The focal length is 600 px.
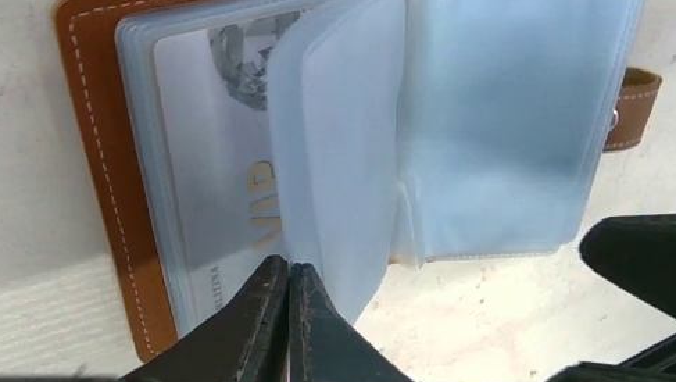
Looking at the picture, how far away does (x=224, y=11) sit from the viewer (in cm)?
13.3

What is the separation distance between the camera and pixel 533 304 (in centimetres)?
28.4

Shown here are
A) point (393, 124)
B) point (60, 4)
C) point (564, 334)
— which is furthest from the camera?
point (564, 334)

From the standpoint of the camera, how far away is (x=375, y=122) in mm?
161

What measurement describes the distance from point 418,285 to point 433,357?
0.164ft

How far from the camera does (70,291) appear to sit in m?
0.15

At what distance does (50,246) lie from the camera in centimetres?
14.4

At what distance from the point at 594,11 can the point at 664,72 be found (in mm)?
104

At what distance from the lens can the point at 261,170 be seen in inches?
6.09

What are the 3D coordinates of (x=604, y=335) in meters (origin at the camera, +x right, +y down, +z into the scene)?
(0.151, 0.082, 0.345)

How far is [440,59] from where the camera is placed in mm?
162

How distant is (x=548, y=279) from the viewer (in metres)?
0.28

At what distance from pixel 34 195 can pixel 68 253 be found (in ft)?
0.06

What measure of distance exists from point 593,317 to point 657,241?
0.642 ft

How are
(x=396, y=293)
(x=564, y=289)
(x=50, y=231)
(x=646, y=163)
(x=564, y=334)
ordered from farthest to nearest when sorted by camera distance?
(x=564, y=334) > (x=564, y=289) > (x=646, y=163) > (x=396, y=293) > (x=50, y=231)

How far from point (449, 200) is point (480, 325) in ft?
0.34

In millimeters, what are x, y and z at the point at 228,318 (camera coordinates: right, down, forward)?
(-19, 21, 100)

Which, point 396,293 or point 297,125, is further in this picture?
point 396,293

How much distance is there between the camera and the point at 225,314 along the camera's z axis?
0.10m

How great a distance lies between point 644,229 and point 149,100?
121mm

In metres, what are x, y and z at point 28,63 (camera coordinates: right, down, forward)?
(-0.065, -0.027, 0.122)

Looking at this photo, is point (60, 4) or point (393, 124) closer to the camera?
point (60, 4)

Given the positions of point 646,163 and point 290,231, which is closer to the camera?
point 290,231
